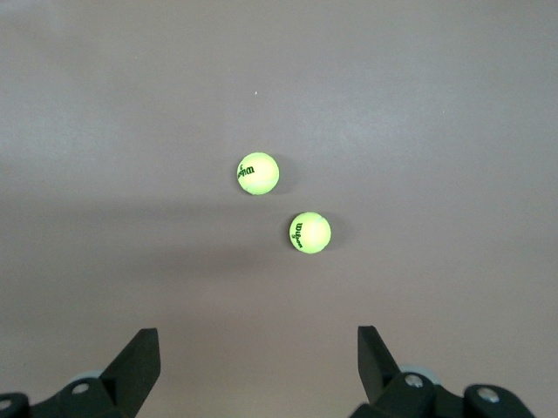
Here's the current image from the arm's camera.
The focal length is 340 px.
How long would a straight line from the surface at (189, 283) to the surface at (497, 401) be? No need to be exact. The real-world distance between the surface at (189, 283) and the surface at (497, 401) is approximately 58 centimeters.
how far away is the surface at (497, 401) from the camera in this shot
No need to be exact. Seen from the camera, the surface at (497, 401) lies at a depth of 9 centimeters.
what depth is the surface at (496, 343) at
No need to be exact. From the lens, the surface at (496, 343) is about 62 centimeters away.
